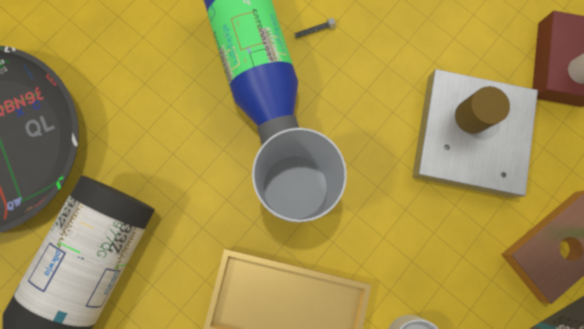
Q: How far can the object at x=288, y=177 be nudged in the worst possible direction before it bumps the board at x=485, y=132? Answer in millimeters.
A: Roughly 66 mm
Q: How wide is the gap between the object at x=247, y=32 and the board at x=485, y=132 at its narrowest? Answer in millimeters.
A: Roughly 92 mm
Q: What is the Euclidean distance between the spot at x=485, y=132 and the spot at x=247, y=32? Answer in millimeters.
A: Roughly 192 mm
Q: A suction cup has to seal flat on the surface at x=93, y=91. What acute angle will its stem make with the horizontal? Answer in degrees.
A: Roughly 90 degrees
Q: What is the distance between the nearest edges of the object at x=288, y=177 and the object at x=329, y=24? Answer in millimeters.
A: Roughly 95 mm
